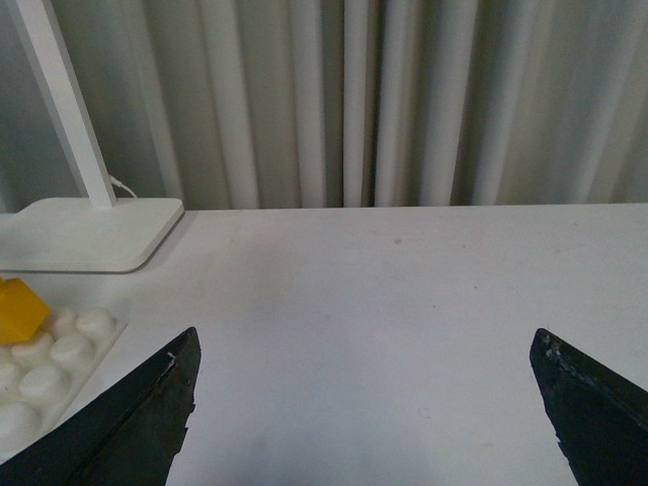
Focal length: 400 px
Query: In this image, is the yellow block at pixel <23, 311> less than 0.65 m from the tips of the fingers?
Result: yes
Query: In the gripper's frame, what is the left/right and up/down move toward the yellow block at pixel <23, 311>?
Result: 0.232 m left / 0.120 m down
